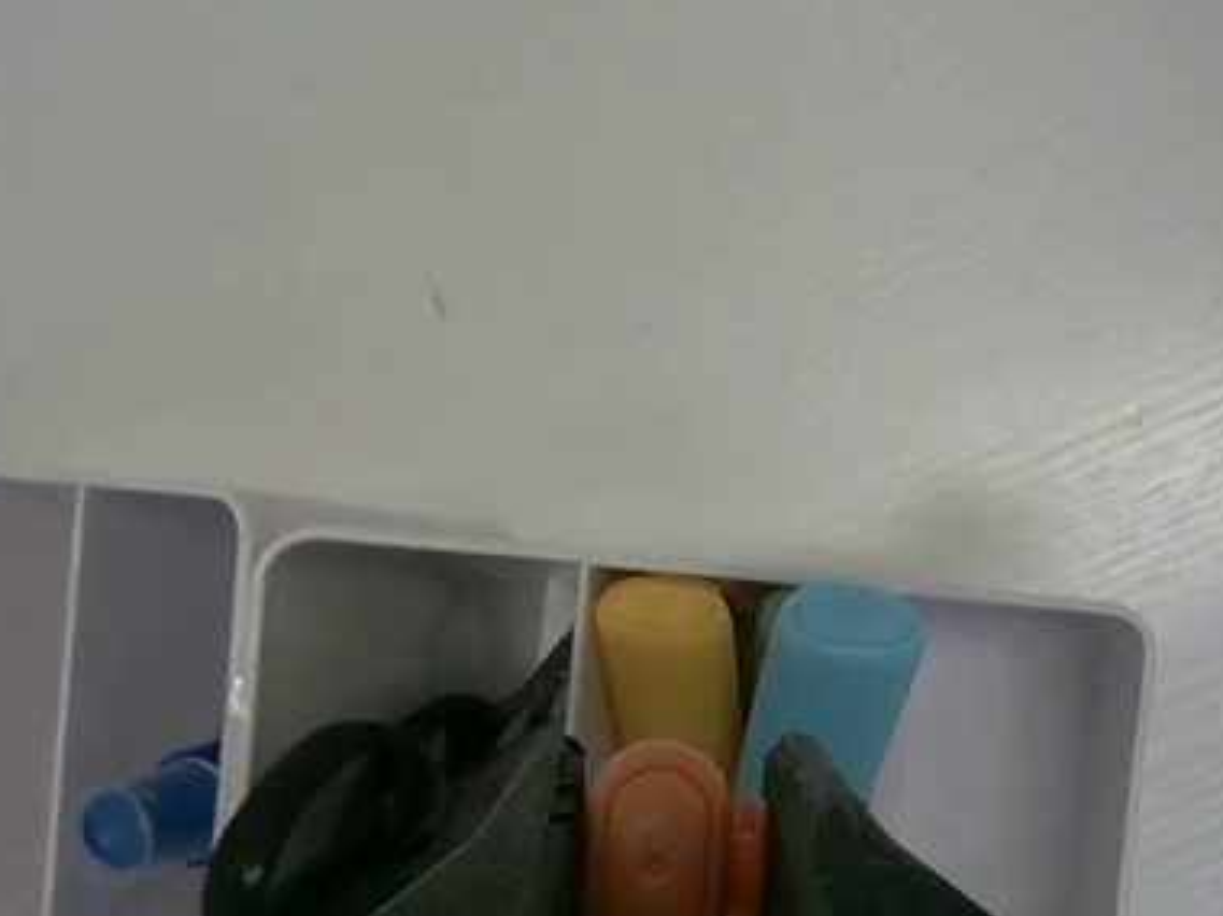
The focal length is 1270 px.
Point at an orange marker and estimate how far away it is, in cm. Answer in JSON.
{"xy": [666, 878], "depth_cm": 12.1}
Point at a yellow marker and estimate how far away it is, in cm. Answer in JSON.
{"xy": [666, 666], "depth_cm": 21.0}
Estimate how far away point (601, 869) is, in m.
0.122
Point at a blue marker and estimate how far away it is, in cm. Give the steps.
Pixel: (830, 685)
Opposite edges: (755, 681), (905, 704)
Apparent span = sqrt((905 - 755)^2 + (704 - 681)^2) = 152 px
Actual span ≈ 2.4 cm
Depth = focal length * actual span / apparent span = 1270 * 2.4 / 152 = 20.1 cm
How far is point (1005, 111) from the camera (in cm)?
30.8
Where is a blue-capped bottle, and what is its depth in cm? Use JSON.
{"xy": [140, 820], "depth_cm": 20.9}
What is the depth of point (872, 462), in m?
0.314
